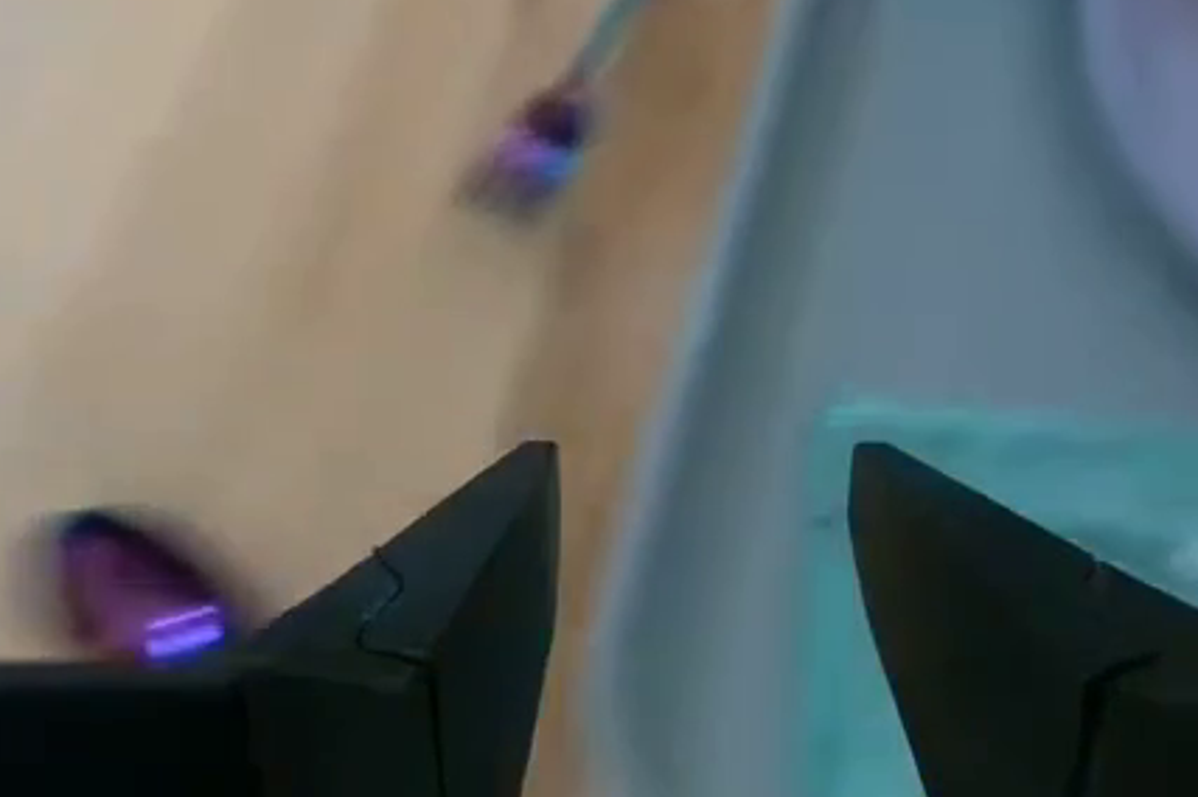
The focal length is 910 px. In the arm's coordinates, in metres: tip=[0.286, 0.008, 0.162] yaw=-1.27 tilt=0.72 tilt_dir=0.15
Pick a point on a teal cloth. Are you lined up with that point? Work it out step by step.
Teal cloth: at (1129, 489)
Going straight down, the gripper lands at: (606, 596)
Gap right in the picture ≈ 0.167 m
Gap up in the picture ≈ 0.035 m
Picture right, in the arm's axes = (cos(yaw), sin(yaw)) = (cos(-1.27), sin(-1.27)) = (0.296, -0.955)
Picture up, in the arm's axes = (-sin(yaw), cos(yaw)) = (0.955, 0.296)
Move = gap right × picture right + gap up × picture up = 0.167 × (0.296, -0.955) + 0.035 × (0.955, 0.296) = (0.083, -0.149) m
New position = tip + move = (0.286, 0.008) + (0.083, -0.149) = (0.369, -0.141) m
Distance to move = √(0.083² + (-0.149)²) = 0.171 m
Lined up (within 0.02 m)? 0.171 ≥ 0.02, so no
